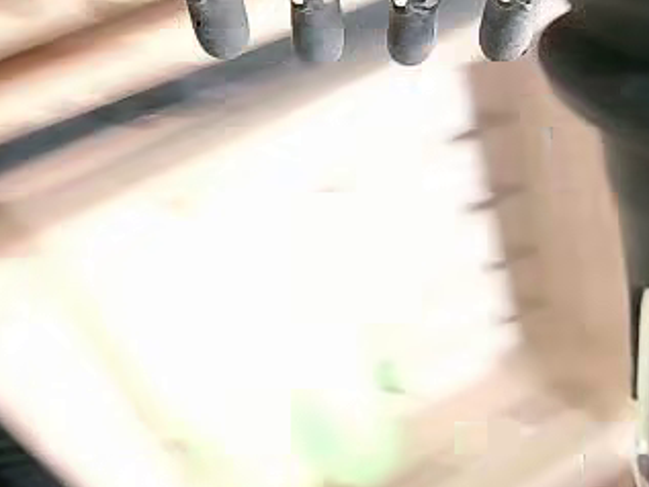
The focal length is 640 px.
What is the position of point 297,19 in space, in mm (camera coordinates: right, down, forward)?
(-7, -62, 174)

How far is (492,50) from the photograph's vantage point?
0.159 meters

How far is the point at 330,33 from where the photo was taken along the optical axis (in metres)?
0.178

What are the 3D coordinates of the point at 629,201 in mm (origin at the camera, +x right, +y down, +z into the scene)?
(35, -5, 71)

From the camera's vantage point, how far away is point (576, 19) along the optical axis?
64 millimetres

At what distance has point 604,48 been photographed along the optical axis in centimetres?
6.2

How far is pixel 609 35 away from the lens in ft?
0.199

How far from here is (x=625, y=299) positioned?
477 millimetres

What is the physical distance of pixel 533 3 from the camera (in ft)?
0.456

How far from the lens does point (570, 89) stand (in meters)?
0.067

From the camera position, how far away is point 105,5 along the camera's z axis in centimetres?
25.3
